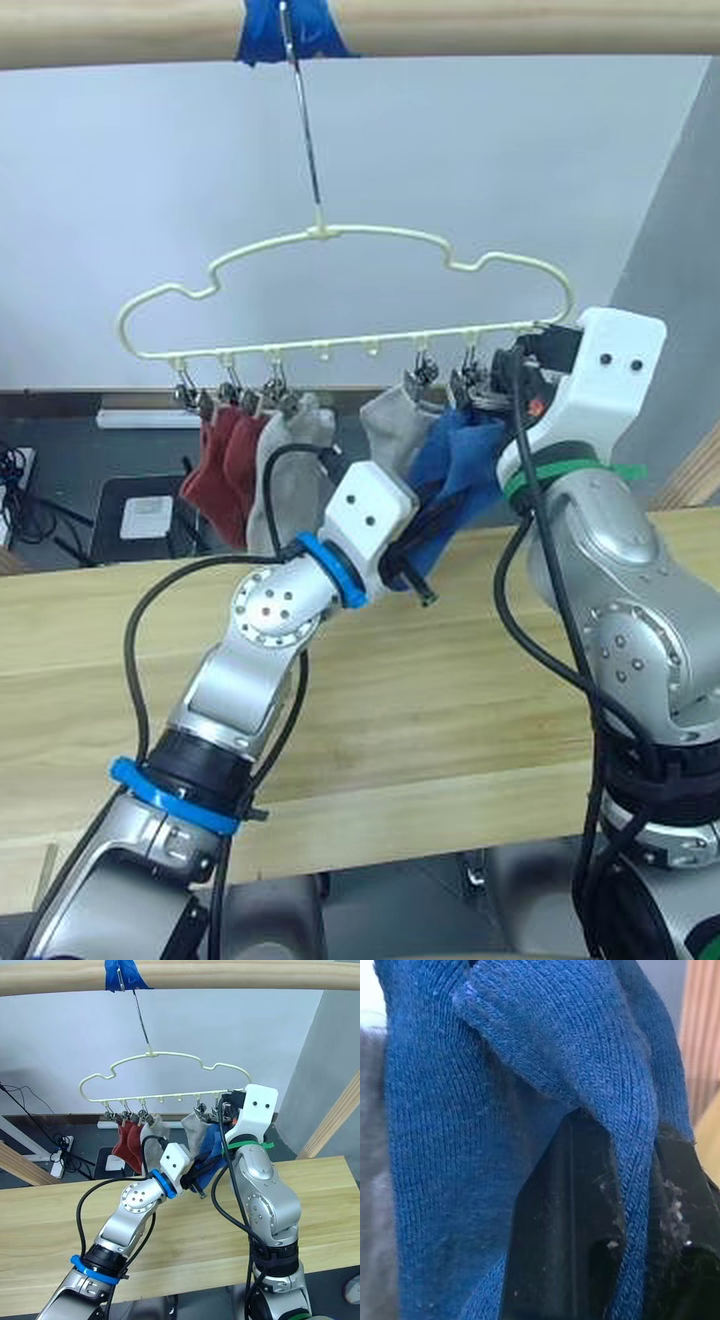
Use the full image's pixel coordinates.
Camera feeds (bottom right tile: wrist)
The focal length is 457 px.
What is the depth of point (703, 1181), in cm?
6.9
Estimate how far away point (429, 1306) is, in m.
0.101
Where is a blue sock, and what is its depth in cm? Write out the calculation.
Location: (435, 1123)
Opposite edges: (390, 1139), (687, 1117)
Size in pixels = √((687 − 390)² + (1139 − 1117)²) = 298 px
True size ≈ 6.2 cm
Depth = focal length × true size ÷ size in pixels = 457 × 6.2 ÷ 298 = 9.5 cm
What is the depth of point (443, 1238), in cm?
9.7
